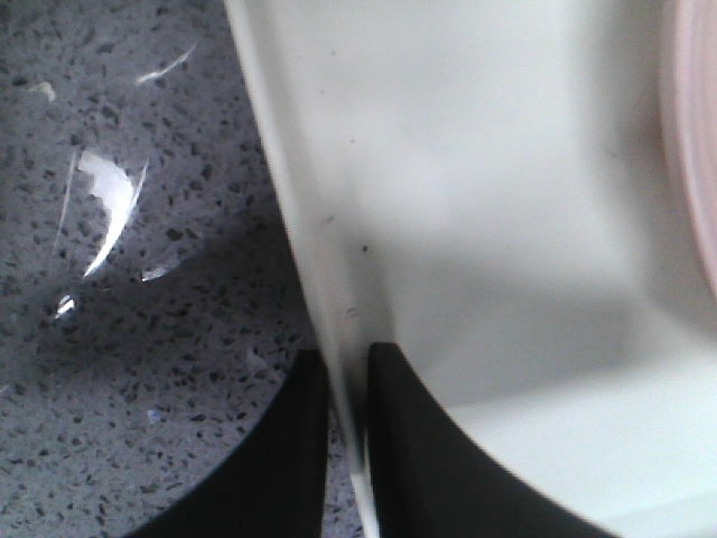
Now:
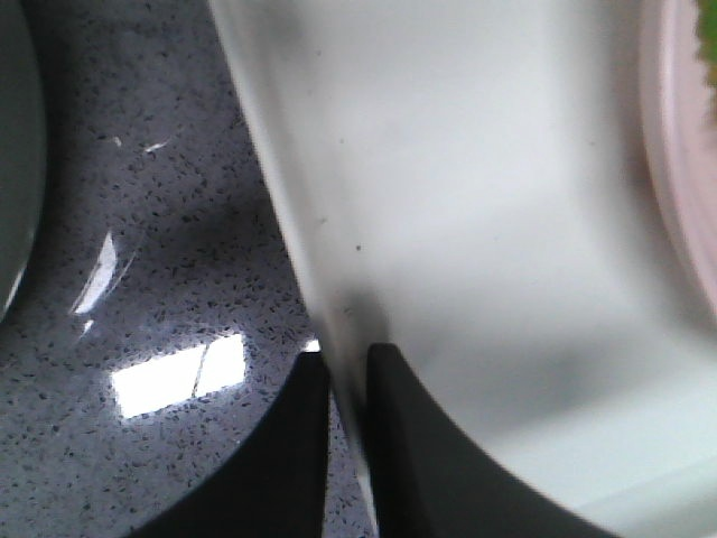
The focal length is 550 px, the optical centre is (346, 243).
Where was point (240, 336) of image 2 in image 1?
hidden
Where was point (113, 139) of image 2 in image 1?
[41, 85]
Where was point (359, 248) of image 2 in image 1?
moved
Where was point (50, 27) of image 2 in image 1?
out of view
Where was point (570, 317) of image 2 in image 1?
out of view
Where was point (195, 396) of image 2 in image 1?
hidden
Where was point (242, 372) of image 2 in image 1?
hidden
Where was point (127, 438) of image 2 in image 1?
out of view
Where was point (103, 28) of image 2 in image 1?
out of view
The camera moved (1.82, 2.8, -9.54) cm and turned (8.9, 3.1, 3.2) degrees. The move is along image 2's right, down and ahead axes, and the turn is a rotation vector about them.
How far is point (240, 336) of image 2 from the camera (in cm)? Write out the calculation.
In image 1: hidden, so can't triangulate
Depth ≈ 21.8 cm
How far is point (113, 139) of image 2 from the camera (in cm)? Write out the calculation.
In image 1: (41, 85)
Lens distortion: small
Without the rotation = (41, 85) rotated by (-8.9, -3.1, -3.2) degrees = (5, 189)
Disparity in x = 5 − 113 = -108 px
Pixels from centre = 5 − 346 = -341 px
Depth = (focal length × move right − pixels from centre × move ahead) / disparity = (550 × 1.82 − (-341) × (-9.54)) / (-108) = (1001 − 3253.14) / (-108) = -2252.14 / (-108) = 20.9 cm
